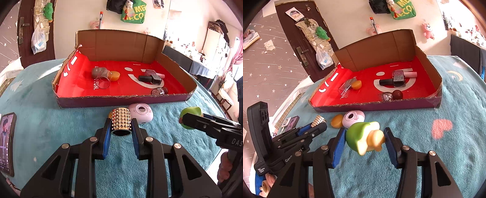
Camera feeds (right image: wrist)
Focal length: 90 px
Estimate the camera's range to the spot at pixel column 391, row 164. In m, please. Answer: 0.119
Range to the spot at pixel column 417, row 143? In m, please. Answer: 0.126
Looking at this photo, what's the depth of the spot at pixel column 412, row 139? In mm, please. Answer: 135
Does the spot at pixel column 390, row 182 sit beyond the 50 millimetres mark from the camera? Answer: Yes.
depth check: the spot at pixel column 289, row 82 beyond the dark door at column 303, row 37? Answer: No.
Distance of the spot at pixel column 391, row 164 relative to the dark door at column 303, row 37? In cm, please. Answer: 131.7
